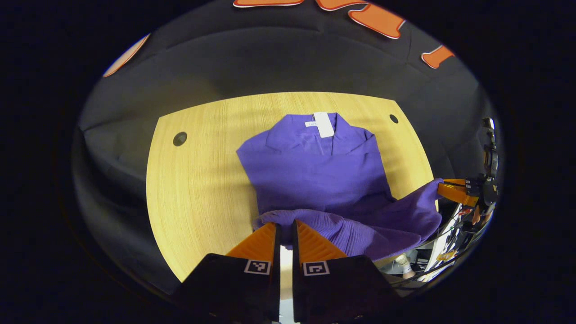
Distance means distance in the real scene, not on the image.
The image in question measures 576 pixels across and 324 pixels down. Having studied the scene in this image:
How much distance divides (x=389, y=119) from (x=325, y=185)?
0.414 metres

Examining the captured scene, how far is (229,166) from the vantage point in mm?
304

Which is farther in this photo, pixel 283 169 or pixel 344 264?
pixel 283 169

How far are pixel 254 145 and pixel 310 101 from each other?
0.240 meters

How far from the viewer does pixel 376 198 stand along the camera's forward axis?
0.932 ft

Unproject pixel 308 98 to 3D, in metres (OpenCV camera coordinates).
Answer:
(0.067, -0.236, 0.401)

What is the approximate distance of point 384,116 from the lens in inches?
16.47

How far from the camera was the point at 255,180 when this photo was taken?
28.9 centimetres

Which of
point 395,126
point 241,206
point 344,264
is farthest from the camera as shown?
point 395,126

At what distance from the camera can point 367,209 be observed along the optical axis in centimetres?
26.7

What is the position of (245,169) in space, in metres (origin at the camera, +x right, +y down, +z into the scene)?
(-0.089, 0.011, 0.295)

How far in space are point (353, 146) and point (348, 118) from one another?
4.92 inches

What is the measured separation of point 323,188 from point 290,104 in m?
0.280

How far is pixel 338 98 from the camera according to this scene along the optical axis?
41.8 cm

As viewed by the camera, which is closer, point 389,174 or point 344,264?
point 344,264

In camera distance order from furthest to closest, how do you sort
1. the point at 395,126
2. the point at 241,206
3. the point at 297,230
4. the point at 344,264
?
1. the point at 395,126
2. the point at 241,206
3. the point at 297,230
4. the point at 344,264

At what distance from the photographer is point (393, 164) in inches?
13.72

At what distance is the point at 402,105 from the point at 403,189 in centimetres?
47.8

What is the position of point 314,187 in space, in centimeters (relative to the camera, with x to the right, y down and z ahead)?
(5.5, 5.3, 28.4)

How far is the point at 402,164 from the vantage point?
13.92 inches

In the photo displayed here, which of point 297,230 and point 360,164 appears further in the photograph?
point 360,164

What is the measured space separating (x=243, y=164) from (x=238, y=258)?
0.248 metres

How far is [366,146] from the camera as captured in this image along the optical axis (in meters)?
0.325
